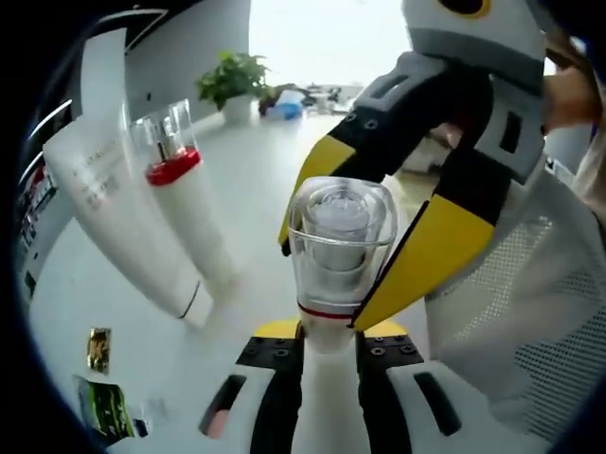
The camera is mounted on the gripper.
Between the red-collared pump bottle near (x=185, y=199) and the white table near (x=256, y=180), the distance is 23 cm.
Along the camera's viewing axis, the white table near (x=256, y=180) is 33 cm out.
The actual distance between the surface at (x=437, y=255) and the potted plant near (x=232, y=78) is close to 93 cm.
Along the optical axis, the potted plant near (x=232, y=78) is offset behind the red-collared pump bottle near (x=185, y=199) by 48 cm.
